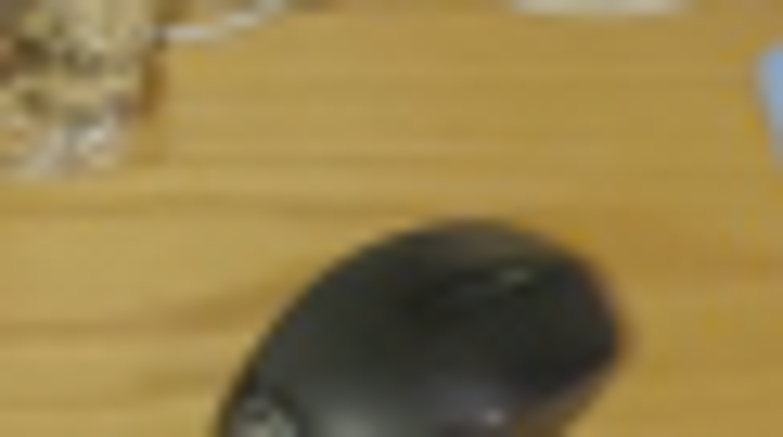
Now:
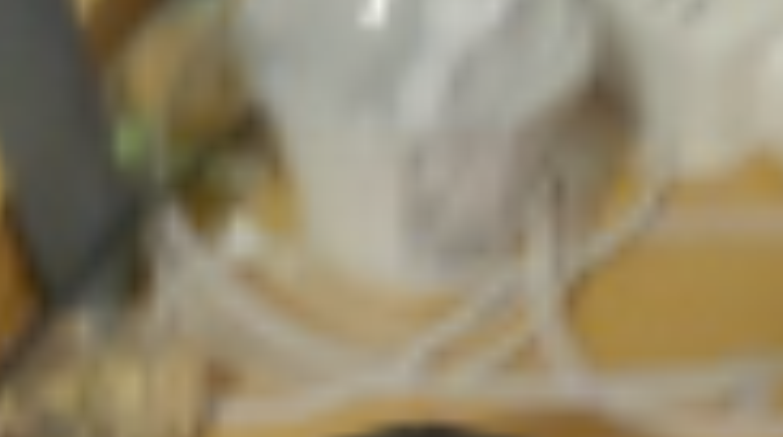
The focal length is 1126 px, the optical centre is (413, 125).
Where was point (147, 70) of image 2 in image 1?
out of view
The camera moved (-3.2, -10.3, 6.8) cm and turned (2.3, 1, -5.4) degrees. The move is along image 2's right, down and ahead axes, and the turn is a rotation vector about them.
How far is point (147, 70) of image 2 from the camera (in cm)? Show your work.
Match in image 1: out of view, so can't triangulate
Estimated depth ≈ 36.5 cm
